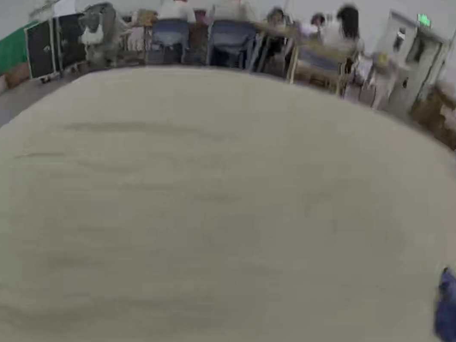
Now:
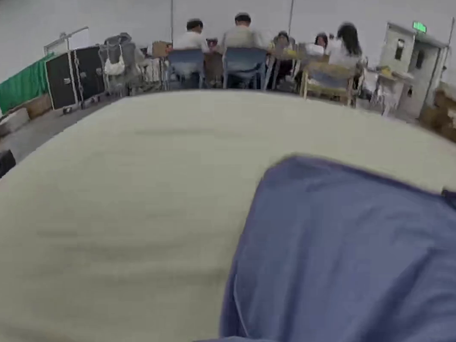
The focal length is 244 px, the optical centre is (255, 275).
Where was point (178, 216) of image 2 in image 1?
[82, 267]
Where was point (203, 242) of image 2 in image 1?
[102, 311]
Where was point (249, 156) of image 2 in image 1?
[187, 167]
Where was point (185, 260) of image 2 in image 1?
[81, 336]
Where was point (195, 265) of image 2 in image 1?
out of view
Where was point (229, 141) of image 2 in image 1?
[171, 142]
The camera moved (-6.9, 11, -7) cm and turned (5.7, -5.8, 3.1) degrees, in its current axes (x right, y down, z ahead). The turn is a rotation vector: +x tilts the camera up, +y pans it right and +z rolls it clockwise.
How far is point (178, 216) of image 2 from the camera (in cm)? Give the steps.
In image 1: (82, 267)
Lens distortion: too large to triangulate
Depth by eye ≈ 33.0 cm
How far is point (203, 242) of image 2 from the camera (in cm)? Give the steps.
In image 1: (102, 311)
Lens distortion: too large to triangulate
Depth by eye ≈ 30.1 cm
